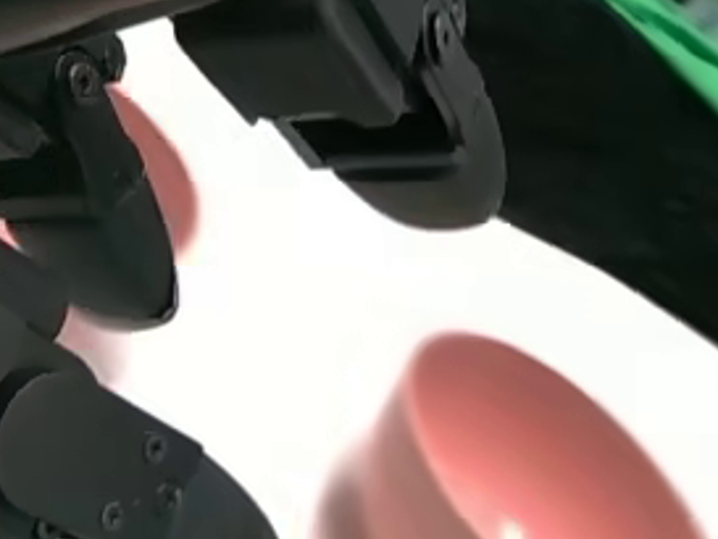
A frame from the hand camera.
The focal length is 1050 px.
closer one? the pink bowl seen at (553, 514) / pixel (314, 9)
Pixel (314, 9) is in front.
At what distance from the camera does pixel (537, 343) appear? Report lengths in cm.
Estimated at 54.1 cm.
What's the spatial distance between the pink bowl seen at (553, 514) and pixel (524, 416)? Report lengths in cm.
3.5 cm or so.
